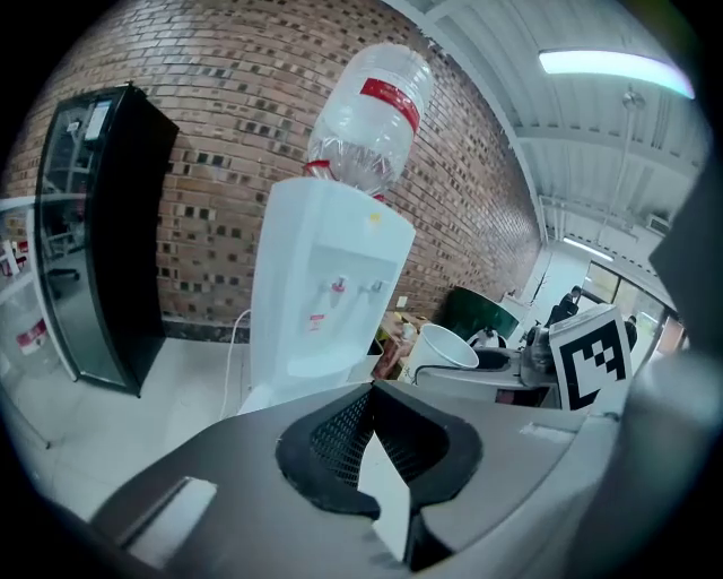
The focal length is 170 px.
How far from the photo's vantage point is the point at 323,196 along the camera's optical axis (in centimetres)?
21.3

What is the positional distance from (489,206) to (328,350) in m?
1.88

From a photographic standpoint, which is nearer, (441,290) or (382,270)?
(382,270)

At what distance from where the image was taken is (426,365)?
6.01 inches

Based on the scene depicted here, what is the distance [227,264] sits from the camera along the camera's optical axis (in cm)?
65.8

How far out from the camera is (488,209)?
1349mm

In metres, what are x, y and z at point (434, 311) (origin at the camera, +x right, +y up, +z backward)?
(0.682, -0.205, -1.578)

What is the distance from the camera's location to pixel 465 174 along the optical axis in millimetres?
1047

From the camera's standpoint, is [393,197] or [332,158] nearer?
[332,158]

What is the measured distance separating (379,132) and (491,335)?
115.4cm

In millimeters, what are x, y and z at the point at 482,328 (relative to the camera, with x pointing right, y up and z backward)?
(991, -317, -1238)

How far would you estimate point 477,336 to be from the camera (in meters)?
1.02

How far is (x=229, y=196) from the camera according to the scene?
0.55 metres

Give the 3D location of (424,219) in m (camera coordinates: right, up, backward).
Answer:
(0.404, 0.475, -1.063)

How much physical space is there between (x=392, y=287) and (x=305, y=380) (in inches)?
12.13

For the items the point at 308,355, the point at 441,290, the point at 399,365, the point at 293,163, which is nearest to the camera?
the point at 308,355

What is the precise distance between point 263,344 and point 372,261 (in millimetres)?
309

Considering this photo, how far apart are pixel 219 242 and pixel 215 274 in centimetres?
15.3

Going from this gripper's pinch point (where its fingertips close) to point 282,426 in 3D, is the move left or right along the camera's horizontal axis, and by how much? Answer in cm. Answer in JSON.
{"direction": "left", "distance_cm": 4.1}

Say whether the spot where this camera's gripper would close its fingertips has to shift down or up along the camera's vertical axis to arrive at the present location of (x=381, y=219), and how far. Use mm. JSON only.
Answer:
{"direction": "up", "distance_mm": 184}

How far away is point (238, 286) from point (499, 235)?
8.116 feet

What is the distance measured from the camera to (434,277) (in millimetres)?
1363

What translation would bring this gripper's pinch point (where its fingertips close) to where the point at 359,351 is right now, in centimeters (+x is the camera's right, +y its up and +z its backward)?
(-2.0, -12.4, -37.2)

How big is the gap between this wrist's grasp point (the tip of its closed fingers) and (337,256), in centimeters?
20.5

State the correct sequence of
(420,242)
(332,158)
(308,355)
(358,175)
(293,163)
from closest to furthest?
(332,158), (358,175), (308,355), (293,163), (420,242)

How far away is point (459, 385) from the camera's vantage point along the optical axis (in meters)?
0.12

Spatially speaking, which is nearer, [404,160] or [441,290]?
[404,160]
